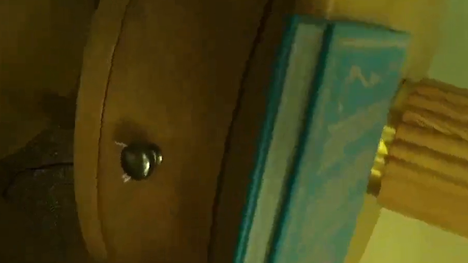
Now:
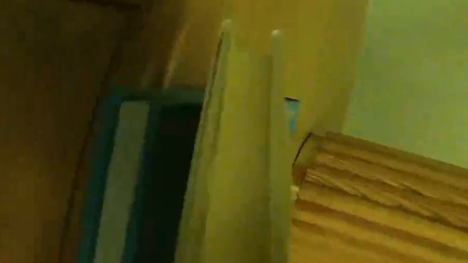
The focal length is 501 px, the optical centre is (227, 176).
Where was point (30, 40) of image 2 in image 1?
out of view
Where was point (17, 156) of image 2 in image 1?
[181, 91]
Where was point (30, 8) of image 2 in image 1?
out of view
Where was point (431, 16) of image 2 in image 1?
out of view
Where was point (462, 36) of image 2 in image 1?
out of view
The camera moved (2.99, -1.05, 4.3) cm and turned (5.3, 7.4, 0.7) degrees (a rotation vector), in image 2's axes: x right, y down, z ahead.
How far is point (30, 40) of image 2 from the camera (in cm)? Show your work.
Match in image 1: out of view, so can't triangulate
Estimated depth: about 20.1 cm
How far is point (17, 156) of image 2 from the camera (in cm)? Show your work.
Match in image 1: (181, 91)
Lens distortion: small
With the camera's turn undone = (181, 91) rotated by (-5.3, -7.4, -0.7) degrees = (115, 138)
Shift in x = 115 - 17 = 98 px
Pixels from centre = 115 - 227 = -112 px
Depth = (focal length * move right - pixels from centre * move ahead) / shift = (501 * 2.99 - (-112) * 4.3) / 98 = (1497.99 - (-481.6)) / 98 = 1979.59 / 98 = 20.2 cm
